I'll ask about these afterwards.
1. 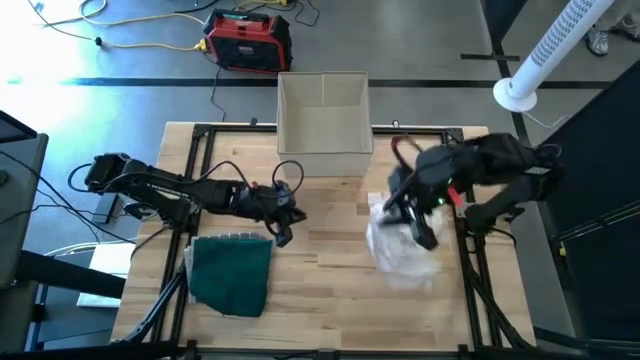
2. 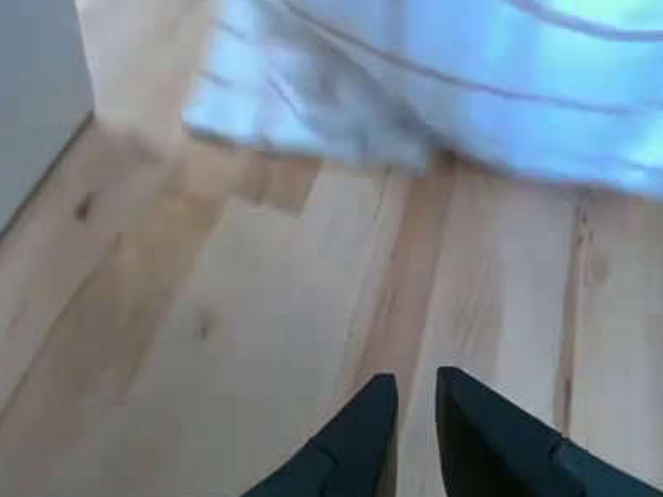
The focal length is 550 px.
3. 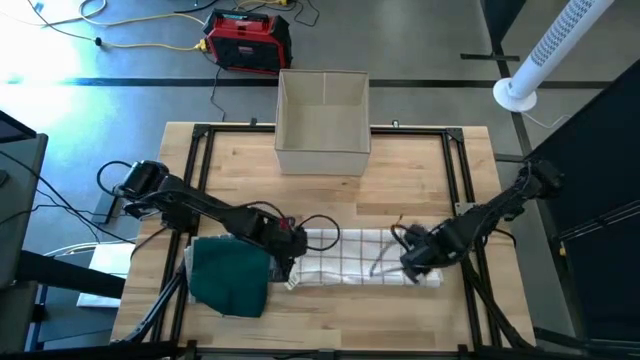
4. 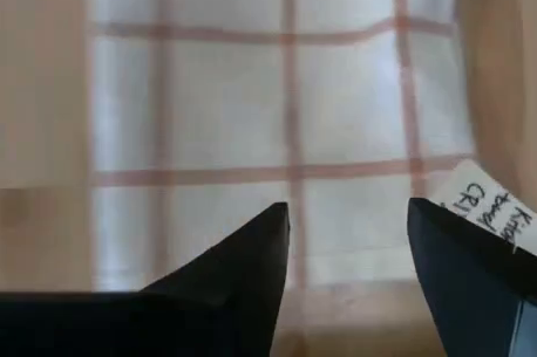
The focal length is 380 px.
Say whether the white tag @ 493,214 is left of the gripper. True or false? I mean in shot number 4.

false

